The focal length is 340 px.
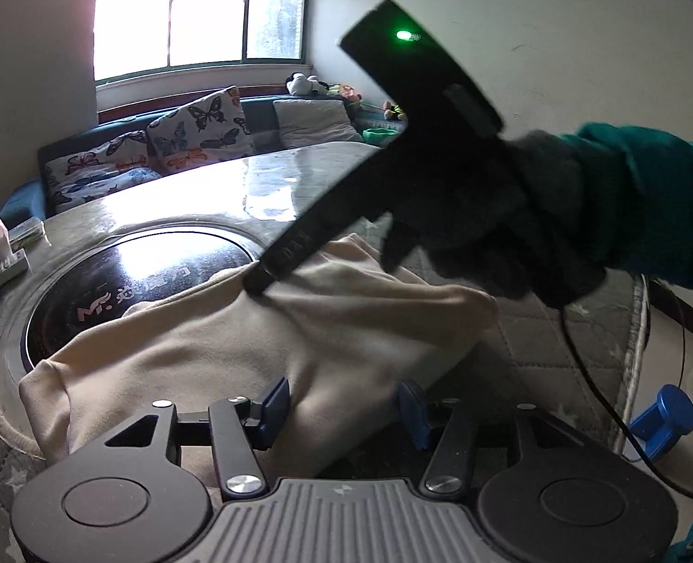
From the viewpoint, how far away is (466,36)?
1.93 metres

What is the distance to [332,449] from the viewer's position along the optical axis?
0.460ft

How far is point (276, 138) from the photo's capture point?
89.97 inches

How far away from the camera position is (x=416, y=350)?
191 mm

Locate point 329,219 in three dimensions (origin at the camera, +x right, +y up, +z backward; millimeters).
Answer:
(-8, 30, -164)

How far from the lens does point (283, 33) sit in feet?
9.33

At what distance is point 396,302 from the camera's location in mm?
209

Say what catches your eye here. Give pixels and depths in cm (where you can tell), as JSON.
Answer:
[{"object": "black cable", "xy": [586, 375]}, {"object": "cream garment", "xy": [232, 342], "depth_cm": 18.9}]

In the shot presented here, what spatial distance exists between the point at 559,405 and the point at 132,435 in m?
0.23

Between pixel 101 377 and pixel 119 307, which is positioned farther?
pixel 119 307

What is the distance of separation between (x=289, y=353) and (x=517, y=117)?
8.012ft

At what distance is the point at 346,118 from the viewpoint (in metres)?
2.55

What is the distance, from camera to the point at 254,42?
269.9 centimetres

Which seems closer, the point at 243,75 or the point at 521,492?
the point at 521,492

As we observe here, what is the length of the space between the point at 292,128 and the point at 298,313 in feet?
7.91

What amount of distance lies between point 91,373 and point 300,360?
12.9 centimetres

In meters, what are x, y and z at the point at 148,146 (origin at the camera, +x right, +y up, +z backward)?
(-1.163, 0.817, -1.660)

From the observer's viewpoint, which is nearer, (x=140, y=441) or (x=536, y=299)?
(x=140, y=441)
